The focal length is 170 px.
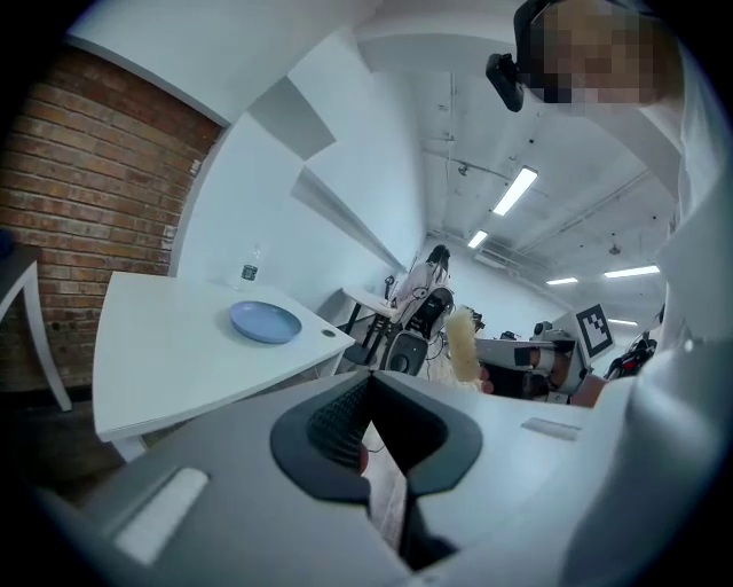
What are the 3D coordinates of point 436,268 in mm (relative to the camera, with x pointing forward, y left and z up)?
(1351, -566, 170)

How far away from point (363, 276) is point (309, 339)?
1988 millimetres

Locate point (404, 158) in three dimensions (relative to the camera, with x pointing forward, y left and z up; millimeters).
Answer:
(1798, -456, 1603)

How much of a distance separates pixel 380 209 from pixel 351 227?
41.2 centimetres

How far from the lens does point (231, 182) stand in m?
0.534

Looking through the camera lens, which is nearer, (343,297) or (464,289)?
(343,297)

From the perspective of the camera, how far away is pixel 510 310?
12.923 feet

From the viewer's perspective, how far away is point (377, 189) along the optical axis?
5.259 feet

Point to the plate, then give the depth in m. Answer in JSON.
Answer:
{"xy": [265, 321], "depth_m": 0.550}

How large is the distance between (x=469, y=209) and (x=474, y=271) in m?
1.851

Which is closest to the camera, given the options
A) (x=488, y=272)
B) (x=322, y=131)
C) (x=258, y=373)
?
(x=258, y=373)

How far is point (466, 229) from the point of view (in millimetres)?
4028

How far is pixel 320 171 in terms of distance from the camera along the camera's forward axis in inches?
36.45

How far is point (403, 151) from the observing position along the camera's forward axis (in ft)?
5.562

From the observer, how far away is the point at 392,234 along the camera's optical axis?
2452 mm

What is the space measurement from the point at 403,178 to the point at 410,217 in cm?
93.1

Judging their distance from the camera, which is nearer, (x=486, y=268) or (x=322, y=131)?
(x=322, y=131)

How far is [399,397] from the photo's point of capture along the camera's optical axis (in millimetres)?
76
